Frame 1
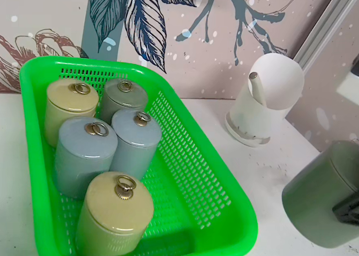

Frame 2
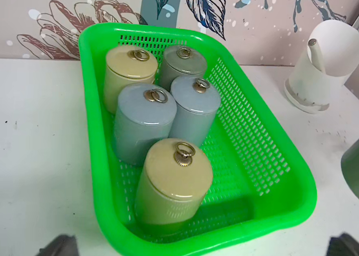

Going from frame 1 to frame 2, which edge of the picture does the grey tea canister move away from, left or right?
left
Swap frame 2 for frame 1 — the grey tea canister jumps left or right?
left
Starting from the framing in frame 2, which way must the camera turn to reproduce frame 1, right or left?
right
